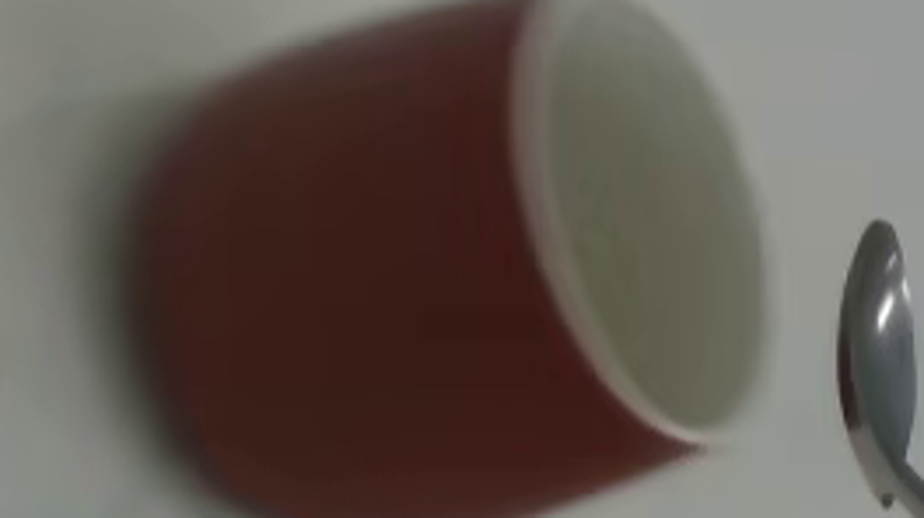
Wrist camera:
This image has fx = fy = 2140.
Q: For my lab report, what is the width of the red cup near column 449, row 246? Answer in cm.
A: 11.2 centimetres
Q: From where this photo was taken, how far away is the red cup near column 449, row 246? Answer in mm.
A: 336 millimetres
